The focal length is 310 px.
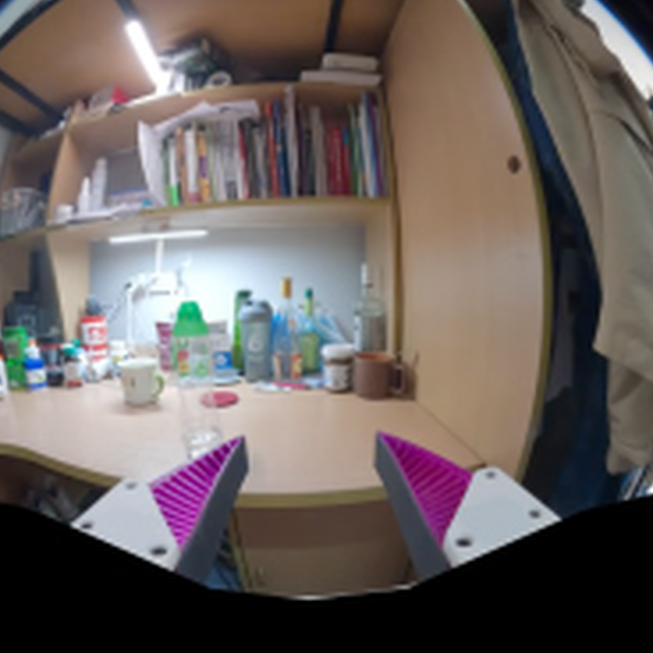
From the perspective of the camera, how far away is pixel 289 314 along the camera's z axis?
0.797m

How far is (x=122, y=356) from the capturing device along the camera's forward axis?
74.9cm

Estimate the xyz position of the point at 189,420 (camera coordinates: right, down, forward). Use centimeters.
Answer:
(-19.6, 13.8, 40.5)

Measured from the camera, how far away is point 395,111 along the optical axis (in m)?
0.635

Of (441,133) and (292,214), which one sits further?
(292,214)

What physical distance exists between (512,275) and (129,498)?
16.19 inches

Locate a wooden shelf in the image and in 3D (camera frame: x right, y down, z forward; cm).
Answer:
[250, 204], at (-17.5, -28.5, 66.9)

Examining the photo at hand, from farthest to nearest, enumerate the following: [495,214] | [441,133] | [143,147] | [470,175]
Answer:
[143,147] → [441,133] → [470,175] → [495,214]

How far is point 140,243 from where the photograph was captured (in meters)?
0.975

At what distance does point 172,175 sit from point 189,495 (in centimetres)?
83.2

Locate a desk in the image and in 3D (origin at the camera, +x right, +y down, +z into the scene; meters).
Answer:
(161, 441), at (-0.269, 0.194, 0.436)

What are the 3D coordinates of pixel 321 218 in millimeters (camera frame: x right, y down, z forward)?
(-13, -303, 835)

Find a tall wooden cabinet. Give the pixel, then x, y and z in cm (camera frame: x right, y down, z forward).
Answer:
(463, 225), at (21.7, -15.7, 43.8)

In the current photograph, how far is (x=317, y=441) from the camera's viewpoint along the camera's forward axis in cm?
48.3

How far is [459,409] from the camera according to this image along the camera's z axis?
0.474 m

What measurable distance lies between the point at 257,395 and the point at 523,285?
0.597m

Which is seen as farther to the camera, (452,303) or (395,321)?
(395,321)

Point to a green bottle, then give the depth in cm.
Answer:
[193, 338], 38.0 cm

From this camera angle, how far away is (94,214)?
21.19 inches

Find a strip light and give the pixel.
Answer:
[147,55]

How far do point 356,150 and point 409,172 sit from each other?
0.193 meters

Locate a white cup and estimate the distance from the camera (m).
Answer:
(143, 381), 0.581 m

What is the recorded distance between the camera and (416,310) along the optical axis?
0.656 meters
